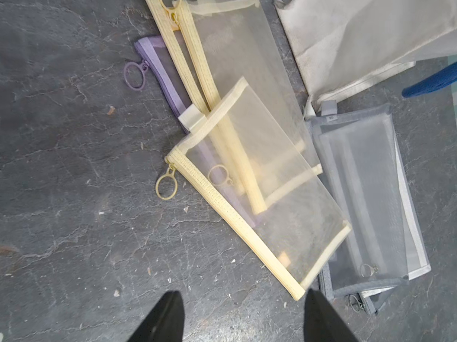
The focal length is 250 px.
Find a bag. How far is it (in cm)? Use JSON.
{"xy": [299, 228], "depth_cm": 31.1}
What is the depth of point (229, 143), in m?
0.280
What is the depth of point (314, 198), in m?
0.339
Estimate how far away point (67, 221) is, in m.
0.212
